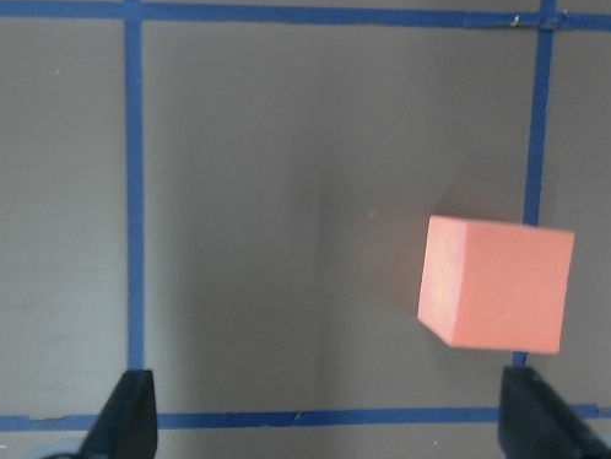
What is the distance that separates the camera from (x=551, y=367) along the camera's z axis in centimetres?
36.3

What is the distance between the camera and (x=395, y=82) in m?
0.337

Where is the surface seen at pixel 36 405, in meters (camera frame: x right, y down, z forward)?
(-0.160, 0.105, 0.334)

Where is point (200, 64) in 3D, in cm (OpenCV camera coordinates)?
(-6.0, -9.4, 32.5)

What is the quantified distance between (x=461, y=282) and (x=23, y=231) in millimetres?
244

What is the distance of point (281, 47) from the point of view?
329 mm

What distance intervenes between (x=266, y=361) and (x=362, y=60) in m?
0.186

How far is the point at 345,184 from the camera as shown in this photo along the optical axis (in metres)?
0.339

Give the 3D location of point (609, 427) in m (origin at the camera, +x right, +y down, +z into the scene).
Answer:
(0.194, 0.127, 0.370)

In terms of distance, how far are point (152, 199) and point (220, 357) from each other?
102mm

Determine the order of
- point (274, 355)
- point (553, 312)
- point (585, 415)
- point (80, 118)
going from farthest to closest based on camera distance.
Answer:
point (585, 415) > point (274, 355) > point (80, 118) > point (553, 312)

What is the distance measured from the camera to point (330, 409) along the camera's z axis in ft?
1.152

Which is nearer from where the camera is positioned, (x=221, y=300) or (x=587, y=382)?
(x=221, y=300)

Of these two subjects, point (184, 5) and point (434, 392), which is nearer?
point (184, 5)

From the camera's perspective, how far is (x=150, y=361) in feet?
1.108

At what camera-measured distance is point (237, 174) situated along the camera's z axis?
1.092ft

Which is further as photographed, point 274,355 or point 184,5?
point 274,355

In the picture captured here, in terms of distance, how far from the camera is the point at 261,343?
13.51 inches

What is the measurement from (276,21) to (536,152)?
172mm

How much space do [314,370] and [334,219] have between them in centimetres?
9.3

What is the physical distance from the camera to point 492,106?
343 millimetres

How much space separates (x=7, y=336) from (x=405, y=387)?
240 millimetres

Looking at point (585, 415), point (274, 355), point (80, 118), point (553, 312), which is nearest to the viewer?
point (553, 312)
